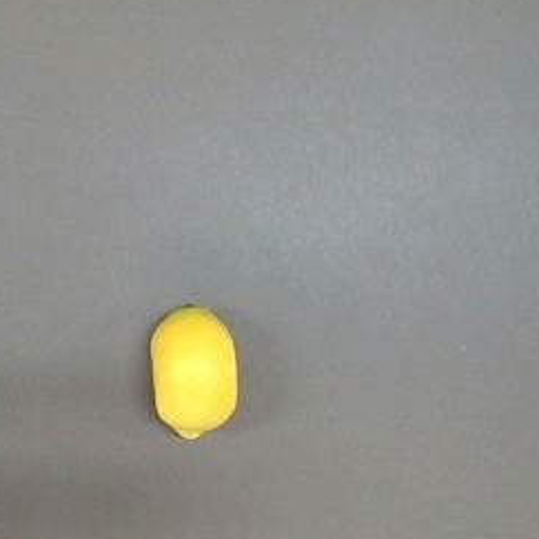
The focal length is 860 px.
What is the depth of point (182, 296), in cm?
62.0
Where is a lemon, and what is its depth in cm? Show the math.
Location: (196, 351)
Endpoints: (194, 307), (194, 438)
Apparent size = 438 - 307 = 131 px
Real size: about 9.0 cm
Depth = focal length * real size / apparent size = 860 * 9.0 / 131 = 59.1 cm
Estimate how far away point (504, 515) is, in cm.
63.5
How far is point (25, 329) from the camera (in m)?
0.620
